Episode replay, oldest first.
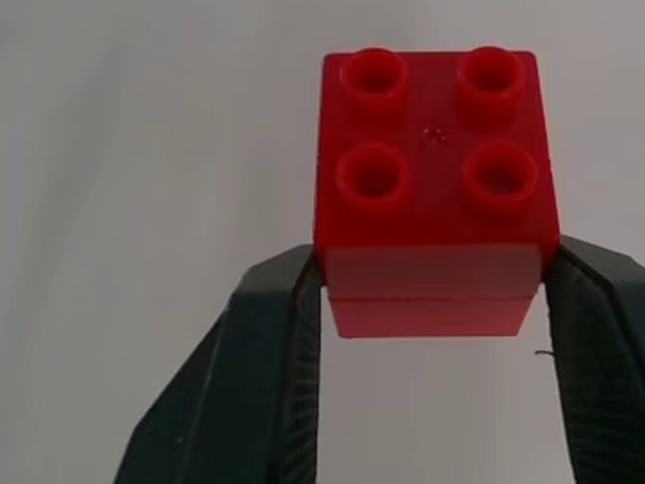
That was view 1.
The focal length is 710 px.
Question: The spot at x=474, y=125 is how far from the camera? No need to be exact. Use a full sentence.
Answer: Looking through the camera, the spot at x=474, y=125 is about 9cm away.

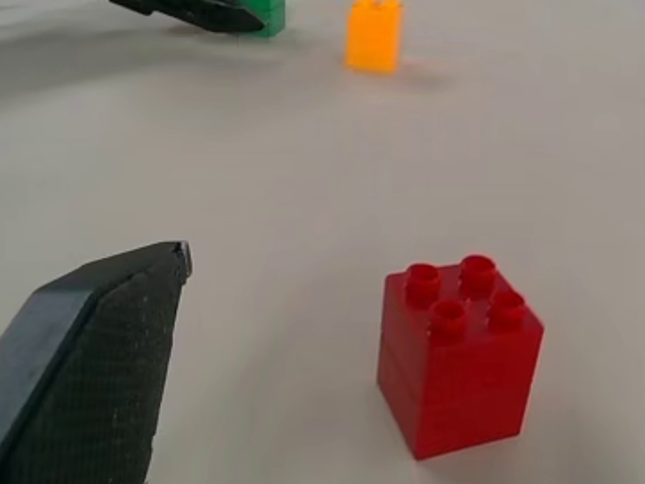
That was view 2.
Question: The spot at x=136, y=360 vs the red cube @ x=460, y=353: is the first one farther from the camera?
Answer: no

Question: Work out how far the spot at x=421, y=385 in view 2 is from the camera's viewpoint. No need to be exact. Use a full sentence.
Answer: From the lens, the spot at x=421, y=385 in view 2 is about 17cm away.

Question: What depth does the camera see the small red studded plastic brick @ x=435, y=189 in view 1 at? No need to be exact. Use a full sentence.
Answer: The distance between the lens and the small red studded plastic brick @ x=435, y=189 in view 1 is 9cm.

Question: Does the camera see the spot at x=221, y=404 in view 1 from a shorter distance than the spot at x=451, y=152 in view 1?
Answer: yes

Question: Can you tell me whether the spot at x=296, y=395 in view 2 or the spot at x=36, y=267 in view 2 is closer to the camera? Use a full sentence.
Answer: Of the two, the spot at x=296, y=395 in view 2 and the spot at x=36, y=267 in view 2, the one nearest the camera is the spot at x=296, y=395 in view 2.

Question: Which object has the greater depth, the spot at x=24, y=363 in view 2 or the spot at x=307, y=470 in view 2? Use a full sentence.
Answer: As for the spot at x=24, y=363 in view 2 and the spot at x=307, y=470 in view 2, the farther away is the spot at x=307, y=470 in view 2.

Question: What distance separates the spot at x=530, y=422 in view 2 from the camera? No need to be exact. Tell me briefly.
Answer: The spot at x=530, y=422 in view 2 sits 19cm from the camera.

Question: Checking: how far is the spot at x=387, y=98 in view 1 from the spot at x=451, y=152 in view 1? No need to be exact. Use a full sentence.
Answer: Measured in 3D, the distance from the spot at x=387, y=98 in view 1 to the spot at x=451, y=152 in view 1 is 1cm.

